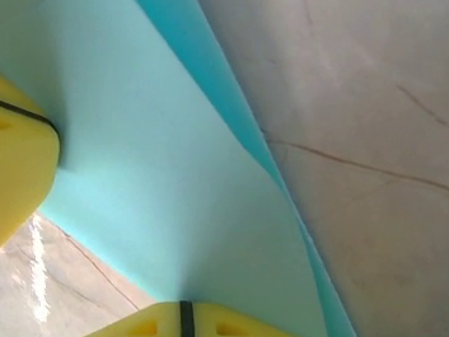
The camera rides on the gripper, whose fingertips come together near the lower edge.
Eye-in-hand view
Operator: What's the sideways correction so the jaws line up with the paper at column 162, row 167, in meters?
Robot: Left 0.005 meters.
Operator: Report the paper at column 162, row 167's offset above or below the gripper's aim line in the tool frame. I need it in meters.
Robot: Up 0.033 meters.
